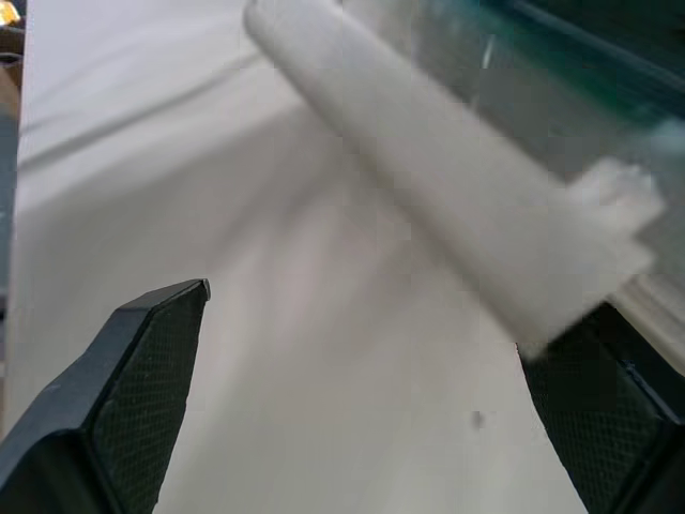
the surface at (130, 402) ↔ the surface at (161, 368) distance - 1.1 centimetres
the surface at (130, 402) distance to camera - 6.3 centimetres
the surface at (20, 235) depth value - 21.8 centimetres
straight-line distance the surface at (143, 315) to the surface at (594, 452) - 7.8 centimetres
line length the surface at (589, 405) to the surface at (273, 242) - 17.7 centimetres
